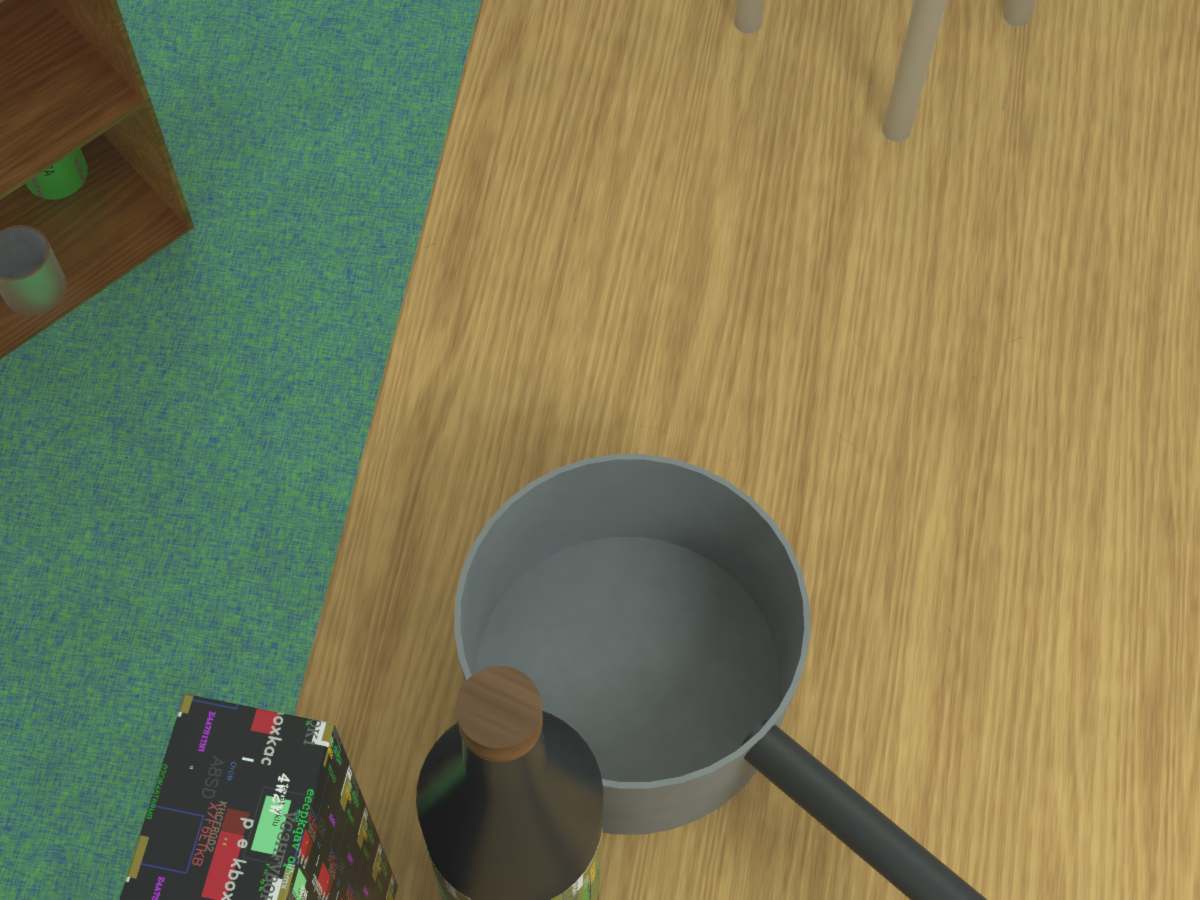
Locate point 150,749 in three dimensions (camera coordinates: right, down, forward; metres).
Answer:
(-0.459, 0.306, 1.883)

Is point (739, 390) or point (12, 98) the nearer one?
point (739, 390)

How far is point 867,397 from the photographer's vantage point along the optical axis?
1039mm

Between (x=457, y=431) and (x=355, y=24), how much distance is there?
1.38 metres

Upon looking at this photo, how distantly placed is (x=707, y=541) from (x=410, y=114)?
4.490ft

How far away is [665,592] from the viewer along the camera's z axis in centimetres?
98.2

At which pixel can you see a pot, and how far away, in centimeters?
[667, 647], 96.8 centimeters

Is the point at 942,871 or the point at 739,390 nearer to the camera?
the point at 942,871

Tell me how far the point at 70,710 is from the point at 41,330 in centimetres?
45.6

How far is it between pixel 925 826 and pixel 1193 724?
153mm

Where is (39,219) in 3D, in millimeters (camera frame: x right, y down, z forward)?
(-654, -269, 2153)

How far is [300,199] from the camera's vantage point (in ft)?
7.14

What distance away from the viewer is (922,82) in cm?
106.7

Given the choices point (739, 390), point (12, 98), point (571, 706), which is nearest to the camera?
point (571, 706)

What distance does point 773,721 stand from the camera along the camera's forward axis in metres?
0.86

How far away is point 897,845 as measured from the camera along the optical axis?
32.17 inches

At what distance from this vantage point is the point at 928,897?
806 millimetres

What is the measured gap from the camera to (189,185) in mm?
2183
